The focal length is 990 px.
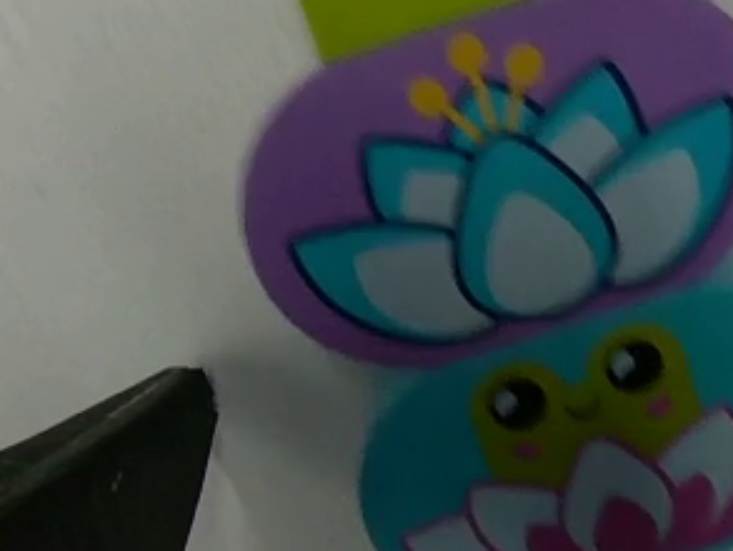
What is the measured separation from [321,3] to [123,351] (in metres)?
0.070

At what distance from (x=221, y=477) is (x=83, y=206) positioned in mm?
47

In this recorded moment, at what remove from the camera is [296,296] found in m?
0.117

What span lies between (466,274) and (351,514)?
62mm

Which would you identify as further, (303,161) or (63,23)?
(63,23)

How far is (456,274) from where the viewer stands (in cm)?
11.4

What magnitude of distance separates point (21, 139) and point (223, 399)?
48 mm

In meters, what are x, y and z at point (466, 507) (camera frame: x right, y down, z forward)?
(0.013, 0.029, 0.124)

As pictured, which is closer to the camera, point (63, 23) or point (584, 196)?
point (584, 196)

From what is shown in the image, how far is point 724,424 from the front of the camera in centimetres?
11.8

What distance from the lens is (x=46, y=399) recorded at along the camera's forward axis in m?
0.158

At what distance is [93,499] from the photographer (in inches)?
4.59

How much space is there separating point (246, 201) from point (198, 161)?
0.108ft

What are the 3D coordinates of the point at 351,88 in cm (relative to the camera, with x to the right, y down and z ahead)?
(-0.1, -2.0, 10.8)

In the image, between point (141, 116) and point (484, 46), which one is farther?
point (141, 116)

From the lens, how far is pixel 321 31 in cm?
10.7

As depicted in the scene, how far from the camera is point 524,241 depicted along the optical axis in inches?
4.43

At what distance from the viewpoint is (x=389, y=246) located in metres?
0.114

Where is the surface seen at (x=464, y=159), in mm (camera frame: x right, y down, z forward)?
(11, -13, 110)

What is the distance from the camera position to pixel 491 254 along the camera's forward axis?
11.3 centimetres

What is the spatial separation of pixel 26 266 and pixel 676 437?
0.314ft
